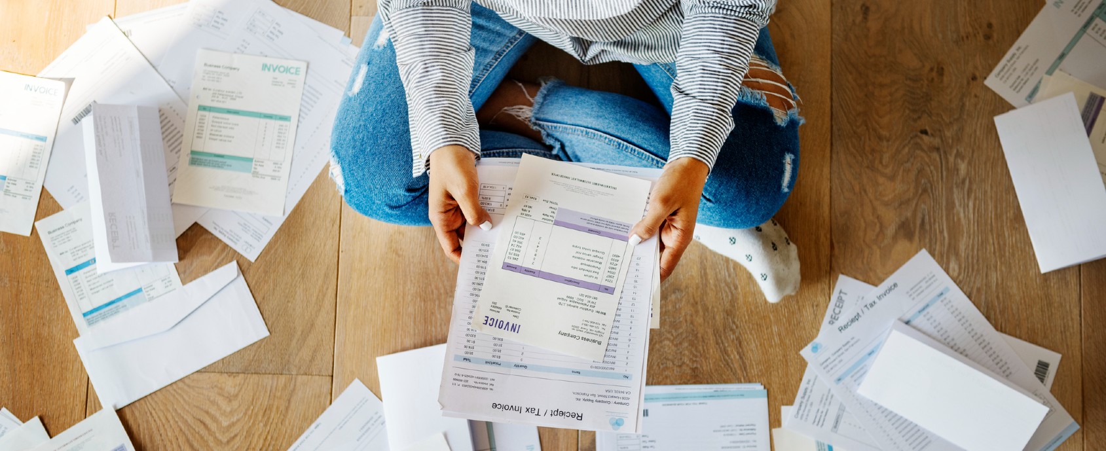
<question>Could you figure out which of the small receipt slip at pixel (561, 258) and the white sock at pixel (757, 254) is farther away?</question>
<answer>the white sock</answer>
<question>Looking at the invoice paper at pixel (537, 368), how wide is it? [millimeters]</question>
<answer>217 millimeters</answer>
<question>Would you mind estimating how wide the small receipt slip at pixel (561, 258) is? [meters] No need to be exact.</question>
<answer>0.13 meters</answer>
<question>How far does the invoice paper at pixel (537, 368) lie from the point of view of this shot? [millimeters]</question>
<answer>765 millimeters</answer>
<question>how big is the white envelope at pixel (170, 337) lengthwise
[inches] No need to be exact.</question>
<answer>9 inches</answer>
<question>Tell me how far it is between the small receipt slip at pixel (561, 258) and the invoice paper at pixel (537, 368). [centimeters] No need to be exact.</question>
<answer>11 centimeters</answer>
